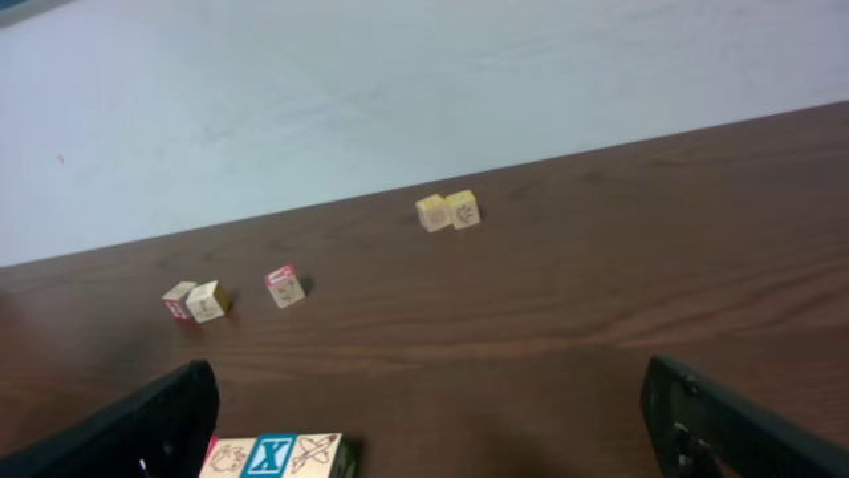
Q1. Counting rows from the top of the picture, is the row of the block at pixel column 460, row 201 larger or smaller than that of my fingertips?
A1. smaller

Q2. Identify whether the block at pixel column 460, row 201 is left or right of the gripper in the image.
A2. right

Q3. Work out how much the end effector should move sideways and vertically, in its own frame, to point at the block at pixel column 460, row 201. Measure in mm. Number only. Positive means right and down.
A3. 42, 90

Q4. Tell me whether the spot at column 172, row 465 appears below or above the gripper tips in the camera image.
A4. below

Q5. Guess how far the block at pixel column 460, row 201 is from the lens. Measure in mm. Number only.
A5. 475

